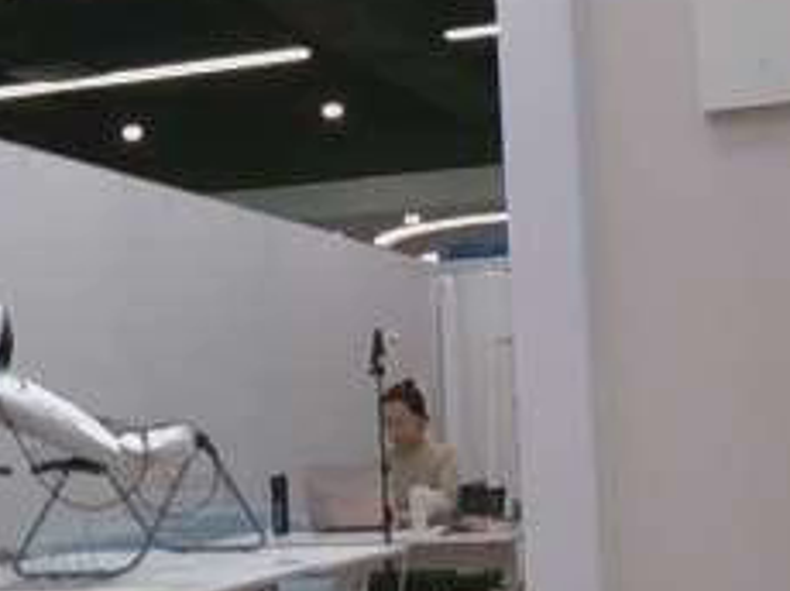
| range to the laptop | 4629 millimeters |
